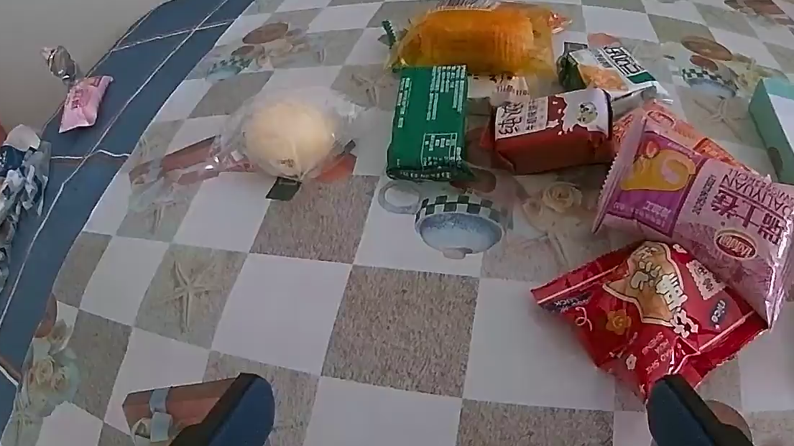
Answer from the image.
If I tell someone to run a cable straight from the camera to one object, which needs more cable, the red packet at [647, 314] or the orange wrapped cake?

The orange wrapped cake.

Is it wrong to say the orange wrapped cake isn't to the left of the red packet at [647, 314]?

Yes.

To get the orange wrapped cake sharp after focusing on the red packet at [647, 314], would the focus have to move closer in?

No.

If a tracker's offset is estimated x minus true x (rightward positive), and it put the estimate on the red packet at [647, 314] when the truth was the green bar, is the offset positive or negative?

Positive.

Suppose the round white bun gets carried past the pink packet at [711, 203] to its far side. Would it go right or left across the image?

Right.

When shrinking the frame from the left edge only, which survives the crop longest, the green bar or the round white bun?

The green bar.

